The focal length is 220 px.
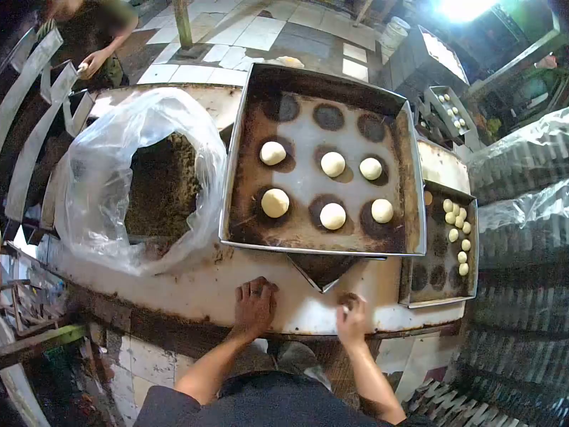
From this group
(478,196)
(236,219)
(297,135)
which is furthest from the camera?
(478,196)

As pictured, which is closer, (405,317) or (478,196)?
(405,317)

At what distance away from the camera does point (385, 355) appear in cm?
142.6

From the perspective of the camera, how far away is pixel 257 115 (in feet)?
1.542

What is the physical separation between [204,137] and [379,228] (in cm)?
39.9

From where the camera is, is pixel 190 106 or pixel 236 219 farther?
pixel 236 219

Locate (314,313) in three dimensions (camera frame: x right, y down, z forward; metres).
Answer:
(0.082, 0.277, 0.556)

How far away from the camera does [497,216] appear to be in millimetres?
1202

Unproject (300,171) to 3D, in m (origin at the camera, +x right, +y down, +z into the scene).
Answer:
(0.033, -0.087, 0.455)

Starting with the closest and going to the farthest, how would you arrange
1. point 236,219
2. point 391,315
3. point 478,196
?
point 236,219
point 391,315
point 478,196

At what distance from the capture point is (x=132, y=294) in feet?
1.574

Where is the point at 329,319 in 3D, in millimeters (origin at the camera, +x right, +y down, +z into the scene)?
(126, 296, 555)

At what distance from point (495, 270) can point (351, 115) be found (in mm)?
2086

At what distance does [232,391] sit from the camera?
0.494 meters

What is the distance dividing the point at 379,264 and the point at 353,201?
269mm

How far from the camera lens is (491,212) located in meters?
1.263

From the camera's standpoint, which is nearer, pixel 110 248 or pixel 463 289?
pixel 110 248

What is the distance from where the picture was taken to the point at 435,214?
662 millimetres

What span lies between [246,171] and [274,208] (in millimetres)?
103

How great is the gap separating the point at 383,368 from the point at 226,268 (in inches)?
69.49

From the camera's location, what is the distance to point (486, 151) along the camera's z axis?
1.402m

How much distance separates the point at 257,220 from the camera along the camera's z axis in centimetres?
42.2

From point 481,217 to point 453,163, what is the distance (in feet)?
3.968
